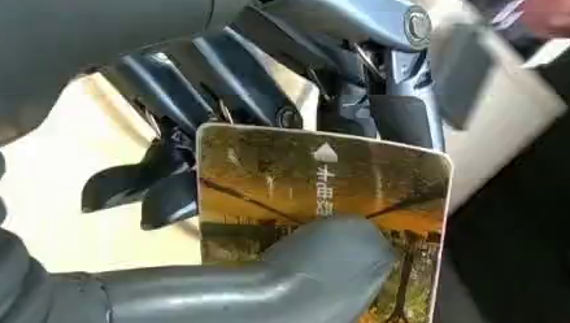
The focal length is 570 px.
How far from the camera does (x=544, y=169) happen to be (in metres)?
0.506

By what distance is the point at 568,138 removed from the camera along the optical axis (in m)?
0.493

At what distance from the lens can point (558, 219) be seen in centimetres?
48.9

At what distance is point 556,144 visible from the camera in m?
0.501

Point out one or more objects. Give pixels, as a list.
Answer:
- card [374, 182]

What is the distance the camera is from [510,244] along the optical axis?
51.8 centimetres
